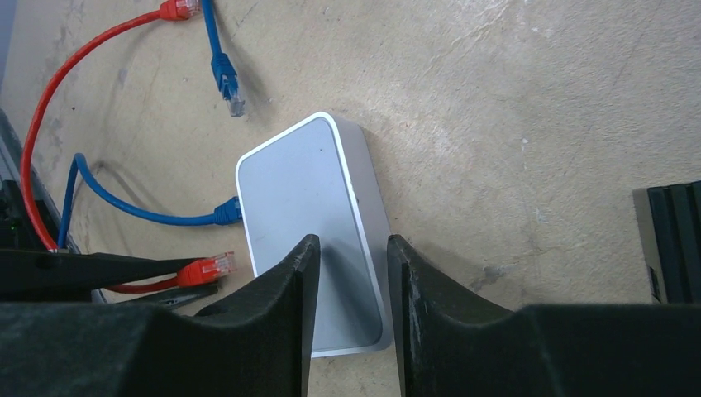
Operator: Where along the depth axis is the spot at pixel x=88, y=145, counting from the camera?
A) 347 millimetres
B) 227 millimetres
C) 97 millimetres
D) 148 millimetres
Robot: A)
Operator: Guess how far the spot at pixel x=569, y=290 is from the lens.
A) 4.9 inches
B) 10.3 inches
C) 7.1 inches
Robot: A)
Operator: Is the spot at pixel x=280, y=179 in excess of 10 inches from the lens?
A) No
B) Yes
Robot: A)
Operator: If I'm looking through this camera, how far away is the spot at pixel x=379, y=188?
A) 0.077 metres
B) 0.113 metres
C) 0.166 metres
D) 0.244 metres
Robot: C)
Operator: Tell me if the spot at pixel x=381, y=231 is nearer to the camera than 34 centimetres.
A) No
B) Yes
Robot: B)
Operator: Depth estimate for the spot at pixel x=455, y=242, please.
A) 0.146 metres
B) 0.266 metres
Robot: A)
